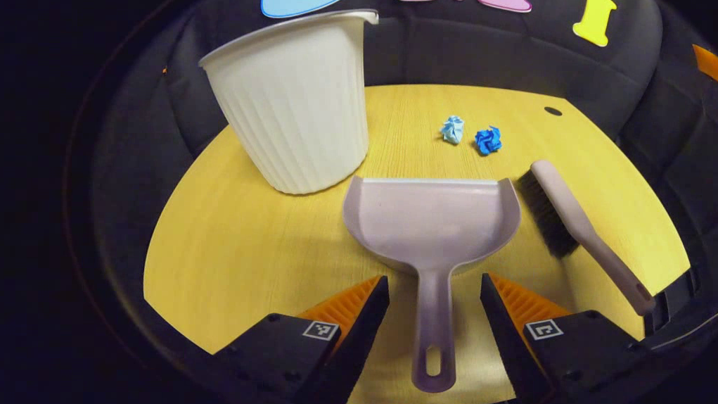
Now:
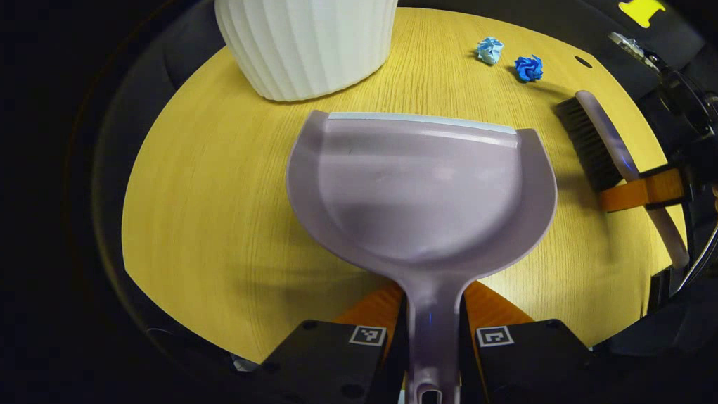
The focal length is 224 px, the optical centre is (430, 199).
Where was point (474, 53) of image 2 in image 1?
[440, 134]
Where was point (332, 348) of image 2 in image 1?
on the gripper
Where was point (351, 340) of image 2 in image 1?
on the gripper
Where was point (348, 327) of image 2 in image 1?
on the gripper
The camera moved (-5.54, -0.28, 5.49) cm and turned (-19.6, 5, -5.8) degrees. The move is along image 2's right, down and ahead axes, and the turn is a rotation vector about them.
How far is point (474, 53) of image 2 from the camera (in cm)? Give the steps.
Same point in image 1: (440, 134)
Lens distortion: too large to triangulate
Estimated depth ≈ 26.3 cm
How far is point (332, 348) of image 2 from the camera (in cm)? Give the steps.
Same point in image 1: it moves with the camera, so can't triangulate
Estimated depth ≈ 6.1 cm
